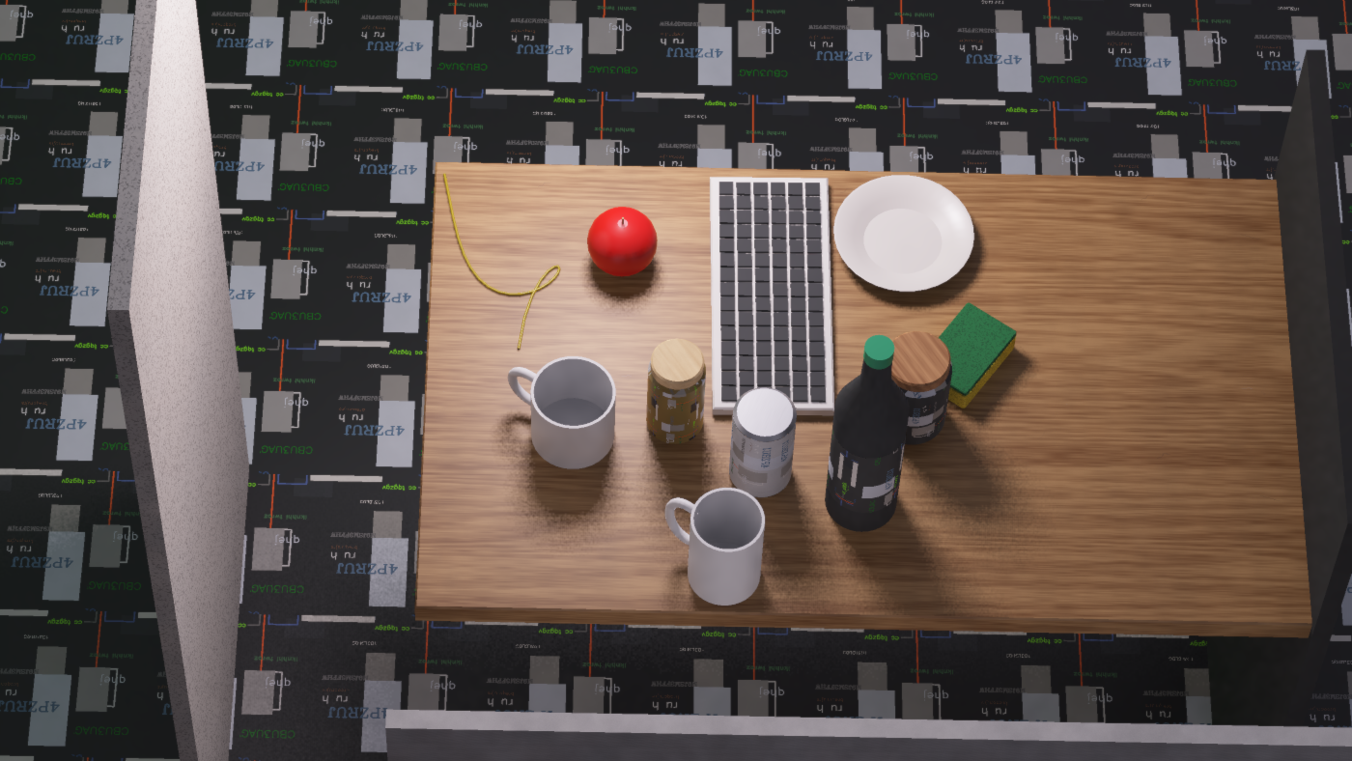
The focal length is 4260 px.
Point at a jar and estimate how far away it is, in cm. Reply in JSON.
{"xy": [922, 382], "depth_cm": 443.2}
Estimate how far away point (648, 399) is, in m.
4.48
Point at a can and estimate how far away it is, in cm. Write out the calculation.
Position in the image: (762, 441)
Endpoints: (731, 439), (793, 445)
Span in pixels = sqrt((793 - 731)^2 + (445 - 439)^2) = 62 px
Real span: about 6.4 cm
Depth = focal length * real span / span in pixels = 4260 * 6.4 / 62 = 439.7 cm
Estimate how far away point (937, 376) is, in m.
4.44
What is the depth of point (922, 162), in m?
5.56
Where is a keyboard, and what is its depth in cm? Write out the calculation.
Position in the image: (771, 291)
Endpoints: (711, 296), (830, 295)
Span in pixels = sqrt((830 - 711)^2 + (296 - 295)^2) = 119 px
Real span: about 13.0 cm
Depth = focal length * real span / span in pixels = 4260 * 13.0 / 119 = 465.4 cm
